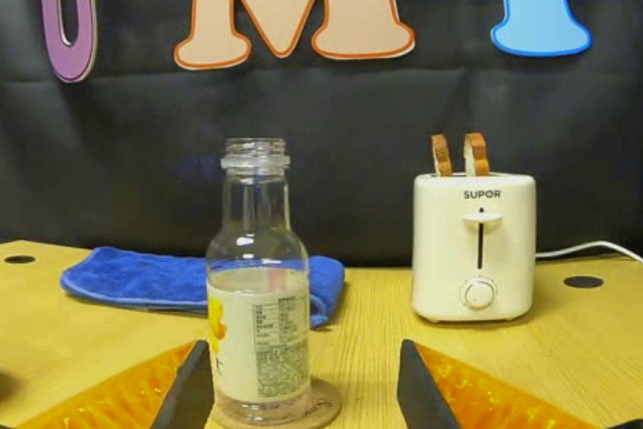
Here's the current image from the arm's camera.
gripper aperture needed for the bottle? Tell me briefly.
It measures about 5.5cm.
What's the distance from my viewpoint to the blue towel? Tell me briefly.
That's 48.9cm.
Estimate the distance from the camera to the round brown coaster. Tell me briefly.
That's 25.3cm.
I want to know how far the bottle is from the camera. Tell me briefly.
23.0cm, roughly.
